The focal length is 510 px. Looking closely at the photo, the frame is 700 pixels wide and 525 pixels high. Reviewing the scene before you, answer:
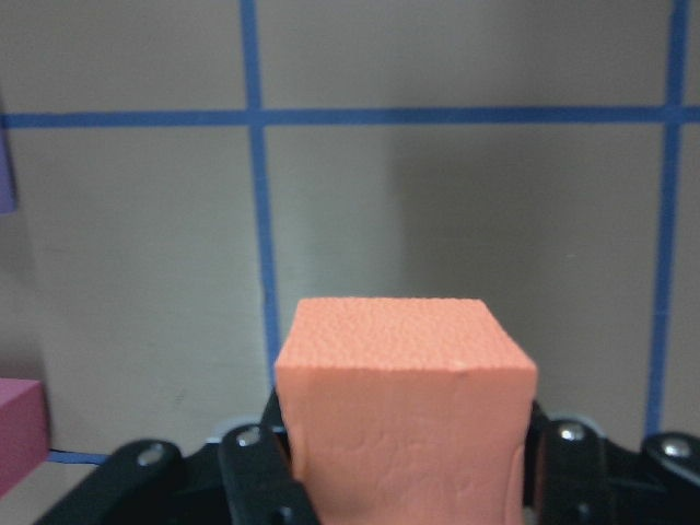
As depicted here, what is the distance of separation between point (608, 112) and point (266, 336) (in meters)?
0.246

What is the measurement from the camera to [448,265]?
0.314m

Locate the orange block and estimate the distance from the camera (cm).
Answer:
(405,406), 11.7 cm

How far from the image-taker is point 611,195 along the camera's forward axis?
0.298 metres

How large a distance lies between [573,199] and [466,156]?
0.068 m

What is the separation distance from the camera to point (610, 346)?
1.032ft

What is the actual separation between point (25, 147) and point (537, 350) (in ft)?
1.139

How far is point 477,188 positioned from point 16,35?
0.295 meters

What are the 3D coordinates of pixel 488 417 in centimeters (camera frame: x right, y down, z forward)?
(2.9, 3.5, 11.3)

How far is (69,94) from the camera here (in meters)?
0.314

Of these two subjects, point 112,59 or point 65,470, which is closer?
point 112,59

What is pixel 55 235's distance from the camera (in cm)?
33.3

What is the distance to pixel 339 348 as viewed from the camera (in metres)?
0.126

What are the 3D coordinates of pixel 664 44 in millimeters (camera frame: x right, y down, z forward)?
(168, -119, 280)

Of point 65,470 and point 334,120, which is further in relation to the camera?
point 65,470

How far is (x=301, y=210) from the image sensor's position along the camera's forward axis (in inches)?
12.41

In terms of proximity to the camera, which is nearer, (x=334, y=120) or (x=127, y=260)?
(x=334, y=120)

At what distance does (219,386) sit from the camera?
343 mm
